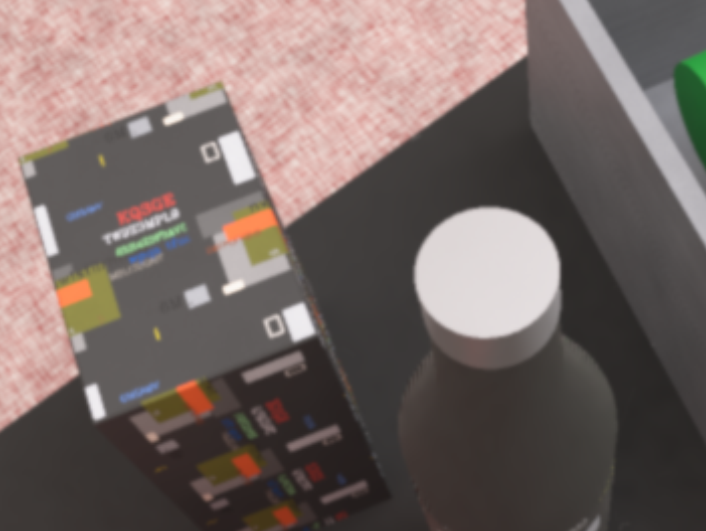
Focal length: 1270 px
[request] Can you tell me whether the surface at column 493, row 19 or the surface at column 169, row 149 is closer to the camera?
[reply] That would be the surface at column 169, row 149.
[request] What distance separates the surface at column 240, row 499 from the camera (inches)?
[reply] Depth: 16.8 in.
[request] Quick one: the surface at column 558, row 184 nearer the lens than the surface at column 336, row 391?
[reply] no
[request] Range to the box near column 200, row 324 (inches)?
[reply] Close to 13.7 in.
